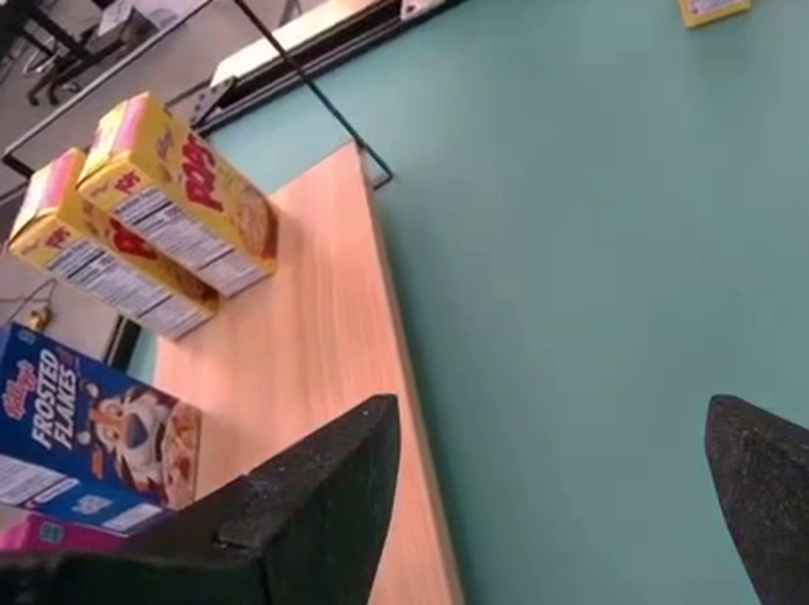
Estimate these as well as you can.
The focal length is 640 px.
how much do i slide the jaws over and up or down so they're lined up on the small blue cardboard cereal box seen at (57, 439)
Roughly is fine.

left 223 millimeters, then down 106 millimeters

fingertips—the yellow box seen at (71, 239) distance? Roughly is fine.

379 millimeters

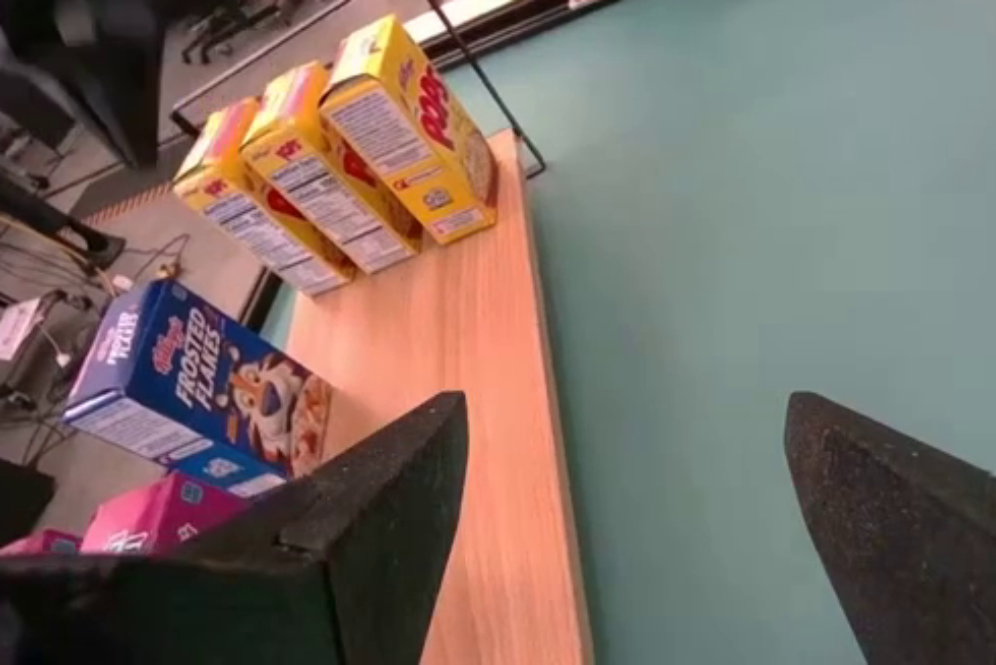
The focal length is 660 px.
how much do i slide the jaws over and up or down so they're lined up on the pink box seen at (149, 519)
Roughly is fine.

left 153 millimeters, then down 88 millimeters

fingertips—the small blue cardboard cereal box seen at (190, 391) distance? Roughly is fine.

282 millimeters

